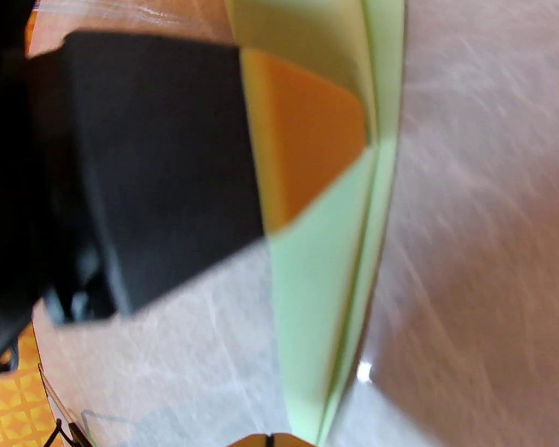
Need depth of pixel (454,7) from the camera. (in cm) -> About 7.1 cm
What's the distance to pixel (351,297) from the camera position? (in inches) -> About 3.9 in
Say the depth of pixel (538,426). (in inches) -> About 2.4 in
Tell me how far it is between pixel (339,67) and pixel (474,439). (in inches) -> About 4.3 in
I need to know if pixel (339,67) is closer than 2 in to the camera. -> No
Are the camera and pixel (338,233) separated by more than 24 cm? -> No
